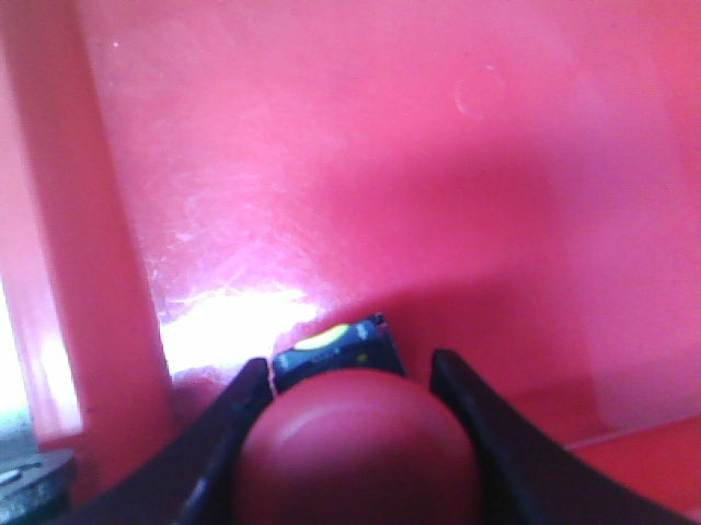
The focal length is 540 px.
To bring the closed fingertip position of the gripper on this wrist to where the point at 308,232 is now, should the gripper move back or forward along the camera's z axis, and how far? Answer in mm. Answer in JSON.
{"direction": "forward", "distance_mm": 50}

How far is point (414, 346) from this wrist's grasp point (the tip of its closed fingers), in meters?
0.050

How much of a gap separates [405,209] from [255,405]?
9.0 centimetres

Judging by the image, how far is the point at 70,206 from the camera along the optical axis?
148 millimetres

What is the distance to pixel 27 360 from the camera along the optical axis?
13.4 centimetres

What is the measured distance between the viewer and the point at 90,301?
146 millimetres

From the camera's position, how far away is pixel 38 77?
0.149 m

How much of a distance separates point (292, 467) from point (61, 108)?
0.411ft

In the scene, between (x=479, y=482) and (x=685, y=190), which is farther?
(x=685, y=190)

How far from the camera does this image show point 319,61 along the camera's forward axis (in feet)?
0.554

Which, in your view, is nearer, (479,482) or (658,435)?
(479,482)

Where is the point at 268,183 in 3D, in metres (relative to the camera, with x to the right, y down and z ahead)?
(-0.024, -0.021, 0.167)

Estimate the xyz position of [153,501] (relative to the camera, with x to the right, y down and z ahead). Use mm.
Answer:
(-23, 30, 66)

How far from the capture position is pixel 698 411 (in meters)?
0.161

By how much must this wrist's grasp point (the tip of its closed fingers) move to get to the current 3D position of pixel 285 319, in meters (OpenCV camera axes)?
(-0.022, -0.011, 0.047)

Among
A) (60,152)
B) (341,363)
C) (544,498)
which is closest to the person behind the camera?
(544,498)

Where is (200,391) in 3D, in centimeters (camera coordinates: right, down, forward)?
(-4.4, 4.2, 16.2)

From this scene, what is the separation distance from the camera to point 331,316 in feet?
0.538

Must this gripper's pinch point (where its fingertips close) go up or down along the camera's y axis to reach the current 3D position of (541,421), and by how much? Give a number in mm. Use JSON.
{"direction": "down", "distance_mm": 19}

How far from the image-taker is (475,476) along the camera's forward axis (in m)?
0.081

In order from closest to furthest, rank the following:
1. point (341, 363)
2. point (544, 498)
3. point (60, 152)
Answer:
point (544, 498)
point (341, 363)
point (60, 152)

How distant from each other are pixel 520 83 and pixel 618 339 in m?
0.083

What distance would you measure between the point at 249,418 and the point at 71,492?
0.192ft

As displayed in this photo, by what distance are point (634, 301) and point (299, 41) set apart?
13.0cm

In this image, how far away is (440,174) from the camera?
0.547ft

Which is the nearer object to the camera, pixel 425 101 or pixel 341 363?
pixel 341 363

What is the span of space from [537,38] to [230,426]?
5.79 inches
